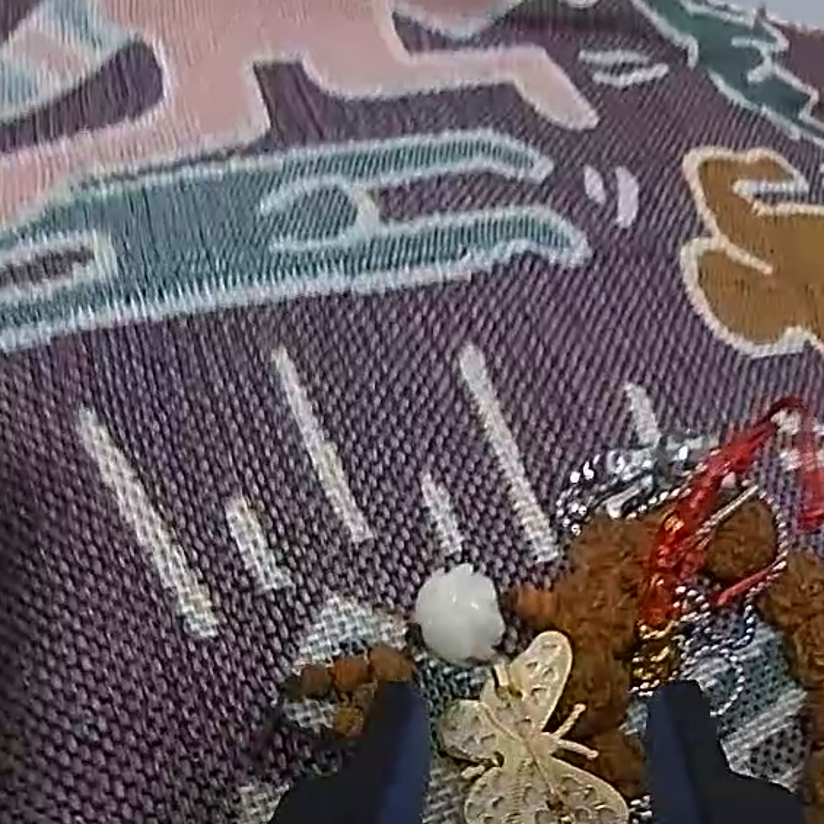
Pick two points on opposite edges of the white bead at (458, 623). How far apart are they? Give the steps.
Real size ≈ 1.8 cm
Opposite edges: (458, 566), (458, 661)
Apparent size = 661 − 566 = 95 px
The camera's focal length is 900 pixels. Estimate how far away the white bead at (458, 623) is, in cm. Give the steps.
Depth = focal length × real size ÷ apparent size = 900 × 1.8 ÷ 95 = 17.1 cm
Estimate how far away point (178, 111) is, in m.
0.247
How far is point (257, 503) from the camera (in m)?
0.181
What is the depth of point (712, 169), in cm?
32.7
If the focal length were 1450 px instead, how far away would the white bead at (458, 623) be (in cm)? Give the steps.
Depth = focal length × real size ÷ apparent size = 1450 × 1.8 ÷ 95 = 27.5 cm
